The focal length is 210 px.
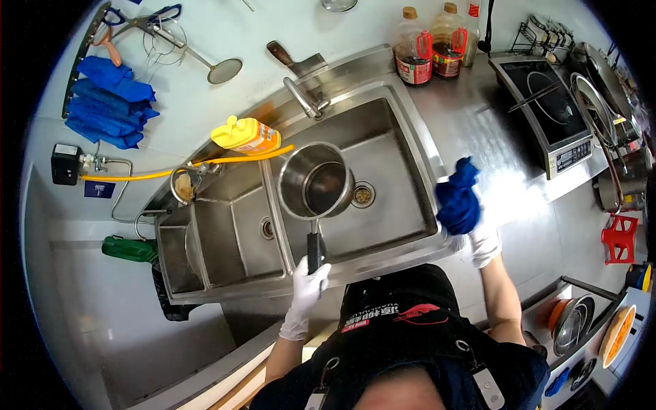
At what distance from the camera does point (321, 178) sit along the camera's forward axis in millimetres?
570

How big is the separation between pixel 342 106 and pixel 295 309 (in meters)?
0.628

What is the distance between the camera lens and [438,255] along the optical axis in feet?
1.708

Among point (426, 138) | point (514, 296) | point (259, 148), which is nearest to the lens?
point (514, 296)

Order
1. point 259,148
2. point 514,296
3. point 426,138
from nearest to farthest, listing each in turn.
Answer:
point 514,296
point 426,138
point 259,148

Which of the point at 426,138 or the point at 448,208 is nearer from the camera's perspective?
the point at 448,208

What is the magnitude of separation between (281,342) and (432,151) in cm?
61.2

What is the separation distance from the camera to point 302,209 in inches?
22.32

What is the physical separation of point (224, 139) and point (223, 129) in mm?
78

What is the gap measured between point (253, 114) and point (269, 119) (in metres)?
0.063

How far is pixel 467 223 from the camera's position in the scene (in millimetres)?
354

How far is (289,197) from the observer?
0.573m

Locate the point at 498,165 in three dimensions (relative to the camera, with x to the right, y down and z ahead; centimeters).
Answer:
(47.8, -15.3, 49.4)

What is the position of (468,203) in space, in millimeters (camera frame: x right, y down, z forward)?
(239, -24, 343)

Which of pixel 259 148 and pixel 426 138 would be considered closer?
pixel 426 138

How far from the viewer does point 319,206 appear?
0.568m

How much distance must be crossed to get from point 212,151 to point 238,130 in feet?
1.078

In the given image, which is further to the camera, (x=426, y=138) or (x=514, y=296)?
(x=426, y=138)

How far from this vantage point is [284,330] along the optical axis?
15.11 inches

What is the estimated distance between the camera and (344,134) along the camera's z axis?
819mm

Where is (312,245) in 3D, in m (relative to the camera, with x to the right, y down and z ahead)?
(-0.063, 0.066, 0.460)

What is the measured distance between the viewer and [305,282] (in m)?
0.407

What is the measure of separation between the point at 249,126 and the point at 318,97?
0.234 m
